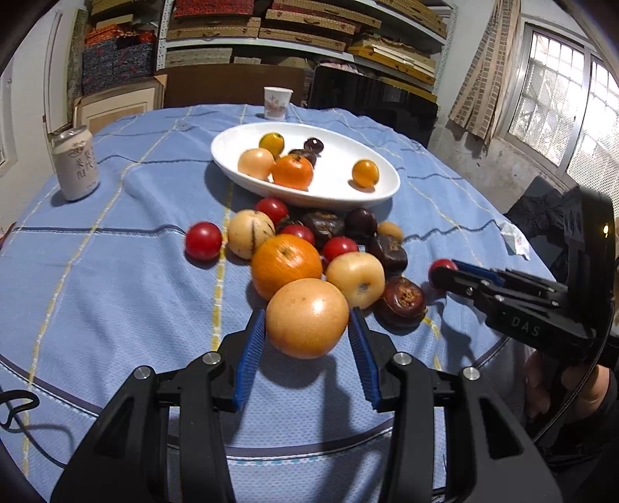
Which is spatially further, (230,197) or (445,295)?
(230,197)

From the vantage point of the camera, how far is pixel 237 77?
1.039 meters

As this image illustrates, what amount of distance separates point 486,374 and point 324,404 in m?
0.139

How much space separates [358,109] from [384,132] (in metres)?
0.838

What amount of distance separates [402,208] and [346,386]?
0.803 feet

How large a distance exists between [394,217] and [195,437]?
291 millimetres

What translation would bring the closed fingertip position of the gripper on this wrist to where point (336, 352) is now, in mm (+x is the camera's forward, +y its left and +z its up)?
(13, -20, -28)

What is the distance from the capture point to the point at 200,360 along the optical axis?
0.238 ft

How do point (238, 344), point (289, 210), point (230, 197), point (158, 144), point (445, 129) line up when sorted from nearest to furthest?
point (238, 344), point (289, 210), point (230, 197), point (158, 144), point (445, 129)

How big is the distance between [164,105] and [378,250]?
57.18 inches

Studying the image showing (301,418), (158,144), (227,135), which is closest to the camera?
(301,418)

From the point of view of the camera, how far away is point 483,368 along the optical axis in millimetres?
139

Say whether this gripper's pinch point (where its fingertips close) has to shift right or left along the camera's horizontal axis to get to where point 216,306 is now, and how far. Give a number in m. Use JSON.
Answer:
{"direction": "left", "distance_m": 0.060}

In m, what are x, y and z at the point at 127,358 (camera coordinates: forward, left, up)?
(0.105, 0.110, -0.063)

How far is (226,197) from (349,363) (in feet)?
0.675

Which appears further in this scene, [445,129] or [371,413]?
[445,129]

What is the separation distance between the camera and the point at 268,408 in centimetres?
11.0

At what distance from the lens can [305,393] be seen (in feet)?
0.394

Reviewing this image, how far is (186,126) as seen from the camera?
16.22 inches

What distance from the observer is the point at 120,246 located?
167 millimetres

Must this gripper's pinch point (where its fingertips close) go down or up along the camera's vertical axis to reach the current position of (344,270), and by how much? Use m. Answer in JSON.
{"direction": "up", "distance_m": 0.025}

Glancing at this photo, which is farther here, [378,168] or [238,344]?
[378,168]

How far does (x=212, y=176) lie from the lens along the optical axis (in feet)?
0.900

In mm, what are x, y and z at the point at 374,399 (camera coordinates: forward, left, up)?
(63, -22, -45)

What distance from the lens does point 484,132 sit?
1.010 m

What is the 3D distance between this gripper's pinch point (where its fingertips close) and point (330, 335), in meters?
0.026

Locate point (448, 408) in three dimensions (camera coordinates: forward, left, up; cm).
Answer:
(6.0, -5.0, -5.4)
